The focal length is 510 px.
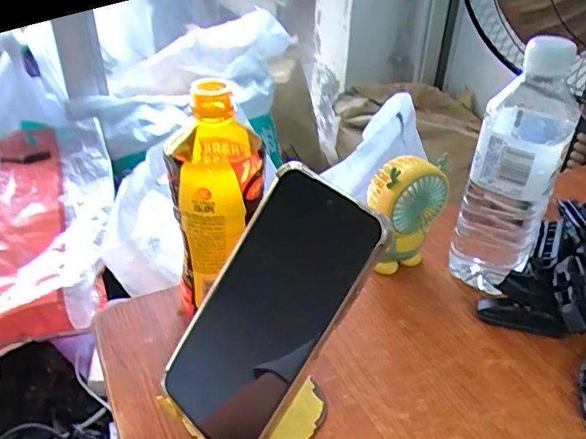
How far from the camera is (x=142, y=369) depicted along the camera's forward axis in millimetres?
386

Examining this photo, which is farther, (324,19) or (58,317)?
(324,19)

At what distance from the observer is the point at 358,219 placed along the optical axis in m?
0.349

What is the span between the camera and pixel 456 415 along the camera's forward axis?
359 mm

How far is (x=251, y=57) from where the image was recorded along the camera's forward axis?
1.173m

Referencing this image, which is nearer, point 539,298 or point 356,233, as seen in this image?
point 356,233

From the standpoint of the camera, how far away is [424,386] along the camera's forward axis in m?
0.379

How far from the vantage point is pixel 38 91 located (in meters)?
0.960

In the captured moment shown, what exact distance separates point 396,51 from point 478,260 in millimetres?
1310

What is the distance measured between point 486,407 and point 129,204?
1.739 feet

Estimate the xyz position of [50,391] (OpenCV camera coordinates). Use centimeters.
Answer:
(-34.7, 24.6, 73.4)

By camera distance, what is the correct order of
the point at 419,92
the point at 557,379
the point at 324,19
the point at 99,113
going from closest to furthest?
the point at 557,379 → the point at 99,113 → the point at 419,92 → the point at 324,19

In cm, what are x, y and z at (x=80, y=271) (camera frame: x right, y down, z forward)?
(-30.4, 7.5, 73.4)

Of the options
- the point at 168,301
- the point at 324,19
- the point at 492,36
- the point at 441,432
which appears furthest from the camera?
the point at 324,19

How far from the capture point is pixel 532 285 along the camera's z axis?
0.421m

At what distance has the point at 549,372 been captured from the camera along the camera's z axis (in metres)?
0.394

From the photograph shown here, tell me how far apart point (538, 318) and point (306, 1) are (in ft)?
4.649

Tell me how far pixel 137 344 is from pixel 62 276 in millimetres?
392

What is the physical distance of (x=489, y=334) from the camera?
42.3 cm

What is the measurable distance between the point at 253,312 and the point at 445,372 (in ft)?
0.508

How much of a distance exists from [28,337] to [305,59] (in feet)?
4.315

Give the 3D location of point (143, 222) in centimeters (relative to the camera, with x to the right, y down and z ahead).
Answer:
(-21.6, 0.4, 73.6)

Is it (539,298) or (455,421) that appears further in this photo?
(539,298)
